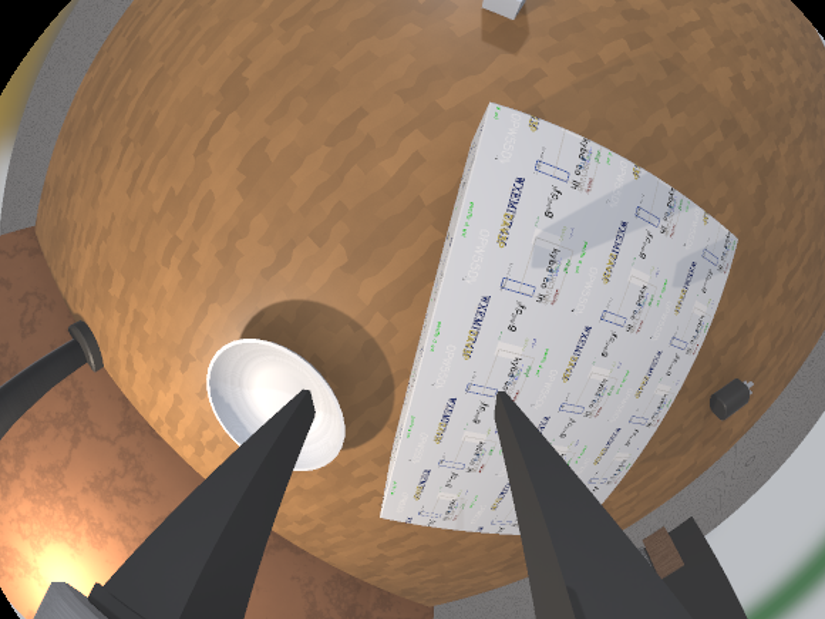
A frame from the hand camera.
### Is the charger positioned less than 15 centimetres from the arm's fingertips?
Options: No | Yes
No

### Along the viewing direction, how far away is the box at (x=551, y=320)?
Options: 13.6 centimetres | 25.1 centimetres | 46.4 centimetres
13.6 centimetres

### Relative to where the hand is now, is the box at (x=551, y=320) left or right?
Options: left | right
right

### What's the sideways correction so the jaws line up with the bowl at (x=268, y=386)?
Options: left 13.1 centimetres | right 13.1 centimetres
left 13.1 centimetres

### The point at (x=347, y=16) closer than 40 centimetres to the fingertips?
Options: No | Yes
Yes

